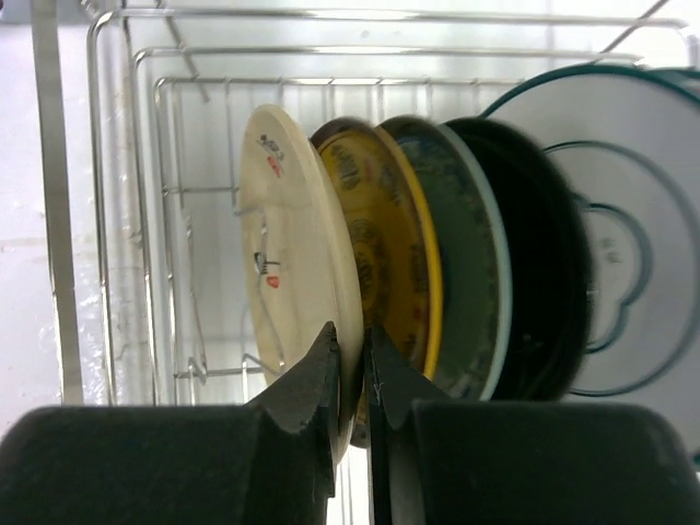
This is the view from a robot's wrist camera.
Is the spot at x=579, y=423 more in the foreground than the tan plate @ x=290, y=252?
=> yes
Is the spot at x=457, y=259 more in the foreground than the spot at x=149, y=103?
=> yes
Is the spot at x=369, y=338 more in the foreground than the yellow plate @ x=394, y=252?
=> yes
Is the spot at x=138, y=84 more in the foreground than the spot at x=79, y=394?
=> no
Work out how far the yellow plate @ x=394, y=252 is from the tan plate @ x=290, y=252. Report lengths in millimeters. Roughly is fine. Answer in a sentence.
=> Between the yellow plate @ x=394, y=252 and the tan plate @ x=290, y=252, the distance is 45 mm.
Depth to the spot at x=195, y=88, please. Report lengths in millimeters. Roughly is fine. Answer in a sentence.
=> The scene depth at the spot at x=195, y=88 is 263 mm.
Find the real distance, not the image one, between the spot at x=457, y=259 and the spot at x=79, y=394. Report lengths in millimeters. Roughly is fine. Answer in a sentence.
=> The spot at x=457, y=259 and the spot at x=79, y=394 sit about 165 mm from each other.
